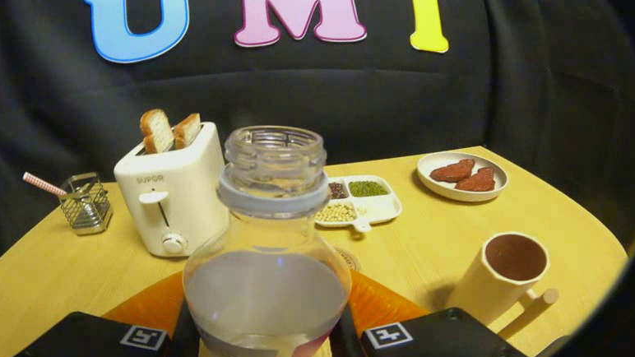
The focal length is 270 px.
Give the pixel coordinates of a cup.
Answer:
(504,276)

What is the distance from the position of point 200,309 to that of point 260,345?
0.03 meters

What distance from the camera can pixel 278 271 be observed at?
0.09 meters

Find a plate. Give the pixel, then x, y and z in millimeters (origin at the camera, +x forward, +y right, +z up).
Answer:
[462, 176], at (524, 316, -2)

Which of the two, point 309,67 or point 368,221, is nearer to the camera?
point 368,221

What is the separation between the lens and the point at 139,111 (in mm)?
548

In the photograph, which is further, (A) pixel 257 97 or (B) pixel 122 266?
(A) pixel 257 97

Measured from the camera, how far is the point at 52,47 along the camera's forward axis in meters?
0.36

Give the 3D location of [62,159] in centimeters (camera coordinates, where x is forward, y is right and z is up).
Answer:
(51.3, -71.7, 4.1)

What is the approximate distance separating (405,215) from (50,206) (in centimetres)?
98.5

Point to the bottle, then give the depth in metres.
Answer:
(267,276), 0.085 metres

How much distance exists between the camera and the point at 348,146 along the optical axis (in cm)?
75.9

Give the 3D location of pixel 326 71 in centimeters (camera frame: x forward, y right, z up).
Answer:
(64.7, 3.3, 31.5)

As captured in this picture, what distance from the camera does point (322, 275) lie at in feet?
0.31

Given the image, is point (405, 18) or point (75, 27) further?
point (405, 18)

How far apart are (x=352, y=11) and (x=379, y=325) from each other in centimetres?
77.0

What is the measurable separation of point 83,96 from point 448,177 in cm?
90.9

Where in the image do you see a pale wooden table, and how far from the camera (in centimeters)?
(81,276), 24.1 centimeters

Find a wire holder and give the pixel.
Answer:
(87,204)

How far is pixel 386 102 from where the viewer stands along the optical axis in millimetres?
737

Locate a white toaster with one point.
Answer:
(171, 194)

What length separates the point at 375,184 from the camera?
524mm

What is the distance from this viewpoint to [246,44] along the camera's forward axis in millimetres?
560
